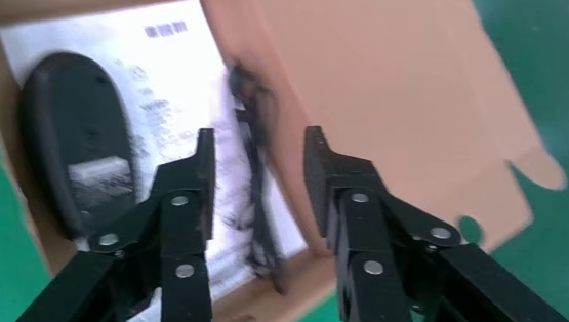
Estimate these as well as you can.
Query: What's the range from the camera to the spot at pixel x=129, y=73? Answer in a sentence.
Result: The camera is separated from the spot at pixel x=129, y=73 by 29.9 centimeters.
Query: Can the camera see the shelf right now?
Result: No
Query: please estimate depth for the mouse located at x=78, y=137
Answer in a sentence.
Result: Relative to the camera, the mouse located at x=78, y=137 sits at a depth of 24.0 centimeters.
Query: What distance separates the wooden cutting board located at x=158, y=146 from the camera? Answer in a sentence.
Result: I'd need a view that shows the wooden cutting board, and this one doesn't.
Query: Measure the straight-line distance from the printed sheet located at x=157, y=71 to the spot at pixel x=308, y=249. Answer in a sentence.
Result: The Euclidean distance from the printed sheet located at x=157, y=71 to the spot at pixel x=308, y=249 measures 17.0 centimeters.
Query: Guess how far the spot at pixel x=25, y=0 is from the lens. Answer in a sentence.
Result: Measured from the camera, the spot at pixel x=25, y=0 is 25.5 centimeters away.
